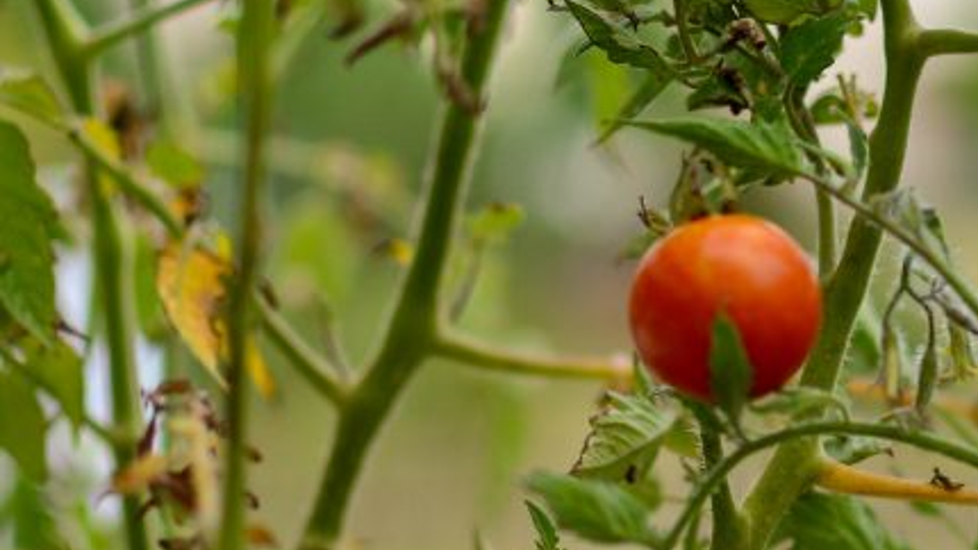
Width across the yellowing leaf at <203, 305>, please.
0.5 inches.

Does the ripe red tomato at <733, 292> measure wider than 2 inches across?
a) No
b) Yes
a) No

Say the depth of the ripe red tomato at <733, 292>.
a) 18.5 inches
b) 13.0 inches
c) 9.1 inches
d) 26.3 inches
a) 18.5 inches

